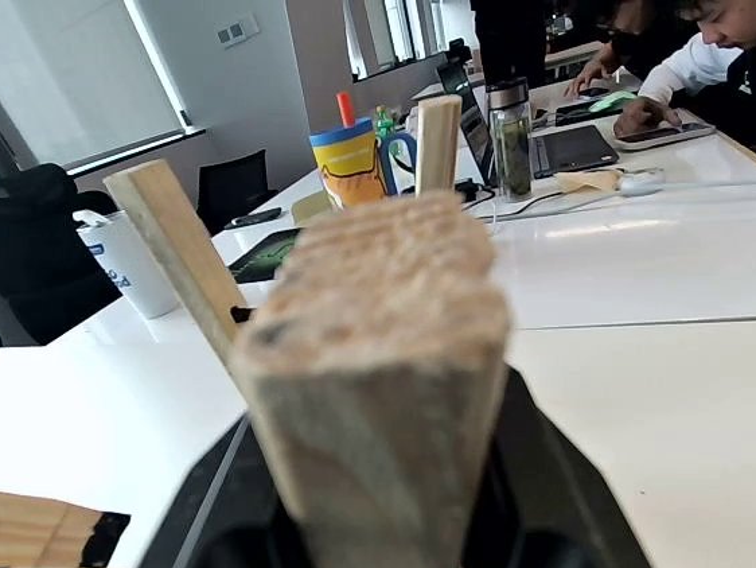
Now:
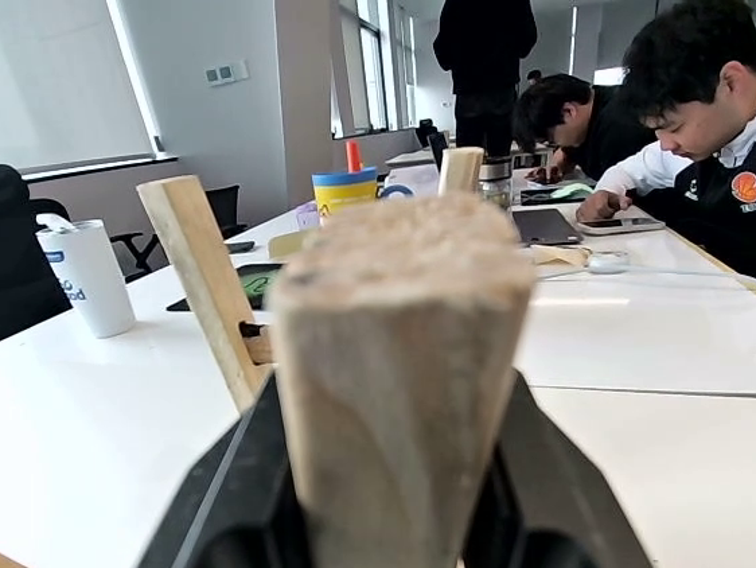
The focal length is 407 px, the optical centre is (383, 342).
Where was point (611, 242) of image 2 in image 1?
[652, 157]
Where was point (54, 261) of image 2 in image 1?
[97, 254]
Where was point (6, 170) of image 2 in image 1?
[52, 169]
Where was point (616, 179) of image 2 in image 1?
[661, 81]
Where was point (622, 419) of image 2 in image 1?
[632, 354]
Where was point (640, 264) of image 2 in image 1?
[679, 179]
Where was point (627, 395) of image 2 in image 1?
[642, 328]
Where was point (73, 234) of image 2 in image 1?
[107, 227]
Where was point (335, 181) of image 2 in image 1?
[332, 138]
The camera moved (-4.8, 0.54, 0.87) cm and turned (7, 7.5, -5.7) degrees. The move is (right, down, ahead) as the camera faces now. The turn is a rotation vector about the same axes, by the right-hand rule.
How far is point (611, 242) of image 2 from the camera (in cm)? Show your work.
In image 1: (652, 157)
Lens distortion: small
Without the rotation = (652, 157) rotated by (-7, -7.5, 5.7) degrees = (585, 247)
Parallax in x = 585 - 611 = -26 px
Pixels from centre = 585 - 383 = 202 px
Depth = (focal length * move right - pixels from centre * move ahead) / parallax = (407 * (-4.8) - 202 * 0.87) / (-26) = (-1953.6 - 175.74) / (-26) = -2129.34 / (-26) = 81.9 cm
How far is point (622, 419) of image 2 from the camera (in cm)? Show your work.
In image 1: (632, 354)
Lens distortion: small
Without the rotation = (632, 354) rotated by (-7, -7.5, 5.7) degrees = (562, 423)
Parallax in x = 562 - 622 = -60 px
Pixels from centre = 562 - 383 = 179 px
Depth = (focal length * move right - pixels from centre * move ahead) / parallax = (407 * (-4.8) - 179 * 0.87) / (-60) = (-1953.6 - 155.73) / (-60) = -2109.33 / (-60) = 35.2 cm
